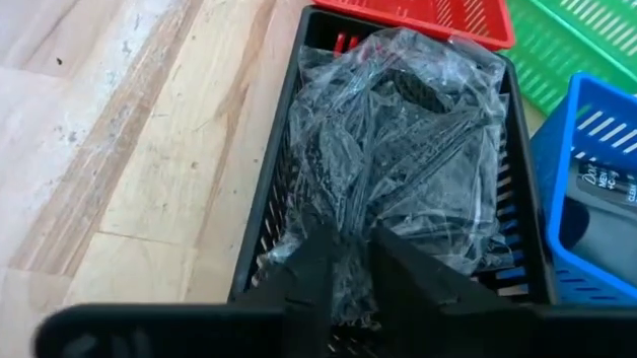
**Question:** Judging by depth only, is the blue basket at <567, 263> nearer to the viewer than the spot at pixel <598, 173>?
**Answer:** yes

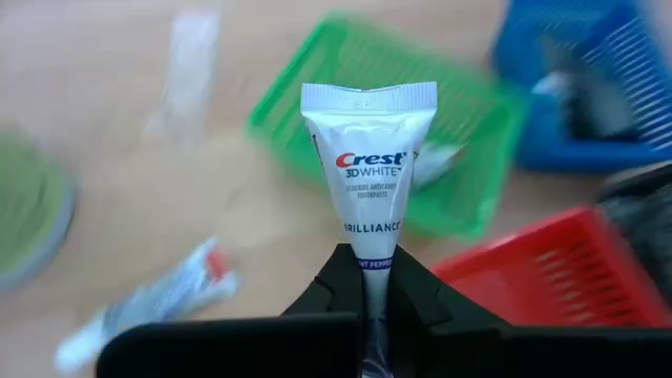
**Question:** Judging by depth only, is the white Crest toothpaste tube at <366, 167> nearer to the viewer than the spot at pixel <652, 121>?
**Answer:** yes

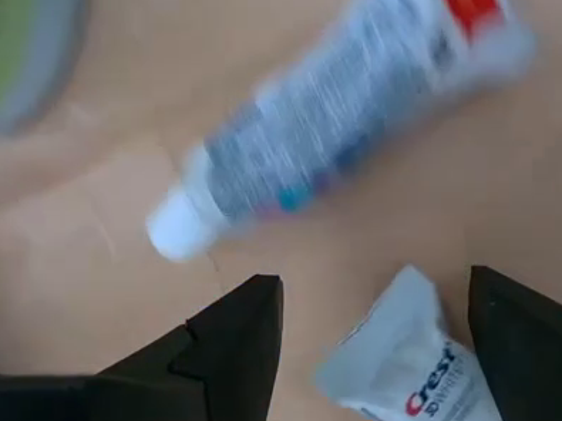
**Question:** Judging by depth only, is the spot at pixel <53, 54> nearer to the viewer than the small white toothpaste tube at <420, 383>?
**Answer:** no

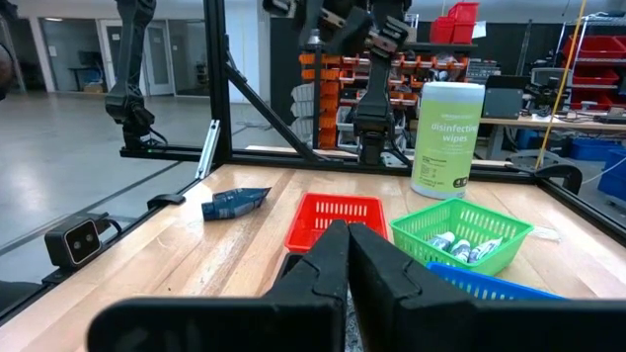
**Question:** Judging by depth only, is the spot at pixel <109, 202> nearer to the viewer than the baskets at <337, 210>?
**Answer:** no

